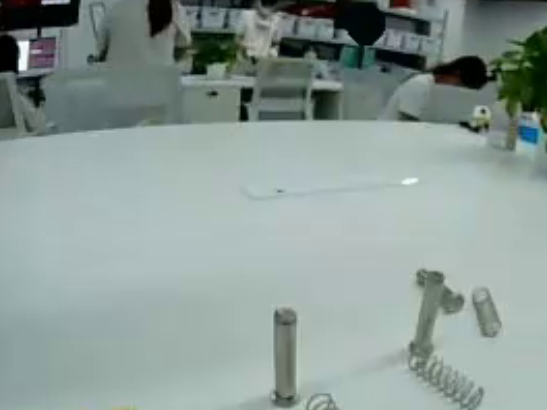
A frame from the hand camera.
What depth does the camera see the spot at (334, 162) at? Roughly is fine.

31 in

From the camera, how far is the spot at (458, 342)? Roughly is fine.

11 in

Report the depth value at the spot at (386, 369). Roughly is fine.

10 in

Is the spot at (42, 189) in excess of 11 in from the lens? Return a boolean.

True

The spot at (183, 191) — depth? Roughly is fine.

23 in

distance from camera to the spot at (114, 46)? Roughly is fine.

89 in

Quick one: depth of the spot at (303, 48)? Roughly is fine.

205 in

